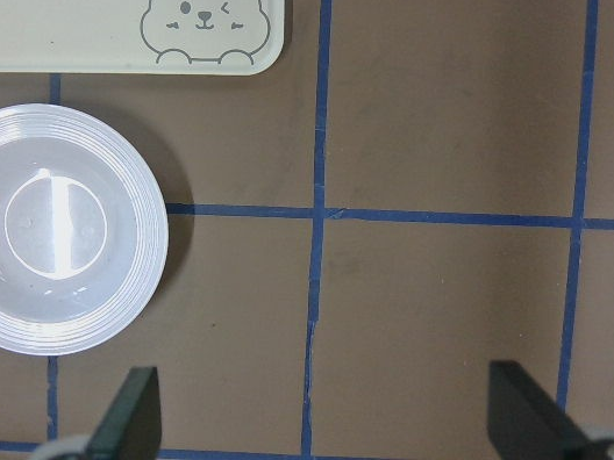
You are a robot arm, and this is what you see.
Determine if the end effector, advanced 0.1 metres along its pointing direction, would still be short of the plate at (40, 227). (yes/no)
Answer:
Yes.
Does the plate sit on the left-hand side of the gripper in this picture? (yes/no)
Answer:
Yes.
